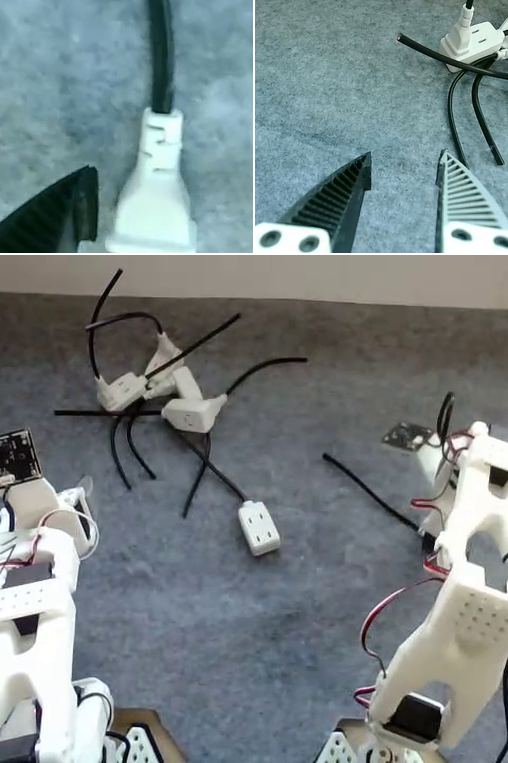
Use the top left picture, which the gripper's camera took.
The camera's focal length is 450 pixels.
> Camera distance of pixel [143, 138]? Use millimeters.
113 mm
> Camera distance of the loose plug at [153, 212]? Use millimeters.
112 mm
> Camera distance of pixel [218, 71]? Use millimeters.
106 mm
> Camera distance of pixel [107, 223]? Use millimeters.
134 mm
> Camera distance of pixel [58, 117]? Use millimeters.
119 mm
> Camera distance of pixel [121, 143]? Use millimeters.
121 mm
